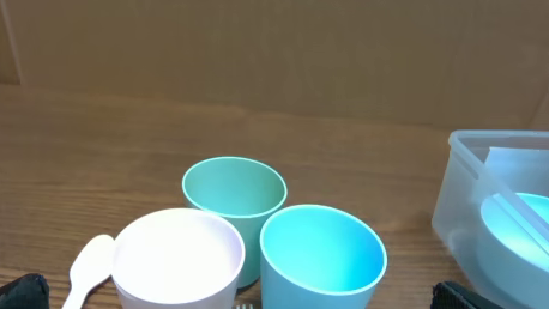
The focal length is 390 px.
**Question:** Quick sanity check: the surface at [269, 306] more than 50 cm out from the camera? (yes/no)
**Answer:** no

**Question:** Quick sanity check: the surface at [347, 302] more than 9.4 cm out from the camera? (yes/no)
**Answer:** yes

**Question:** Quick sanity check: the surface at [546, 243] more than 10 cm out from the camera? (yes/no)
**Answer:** yes

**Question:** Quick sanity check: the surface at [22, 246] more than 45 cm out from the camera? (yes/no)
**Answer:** no

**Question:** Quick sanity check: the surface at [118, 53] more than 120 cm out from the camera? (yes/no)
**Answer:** no

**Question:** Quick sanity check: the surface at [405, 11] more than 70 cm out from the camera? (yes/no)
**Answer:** no

